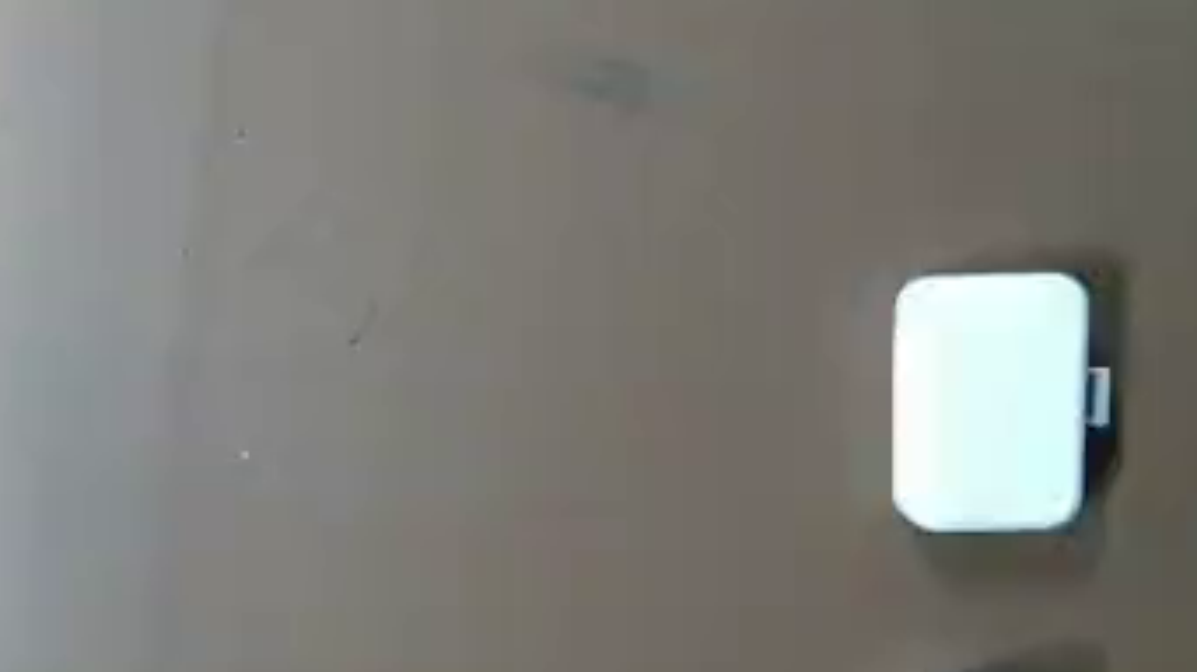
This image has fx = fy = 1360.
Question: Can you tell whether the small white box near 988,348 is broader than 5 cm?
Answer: yes

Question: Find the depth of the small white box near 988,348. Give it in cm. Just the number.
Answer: 56.2

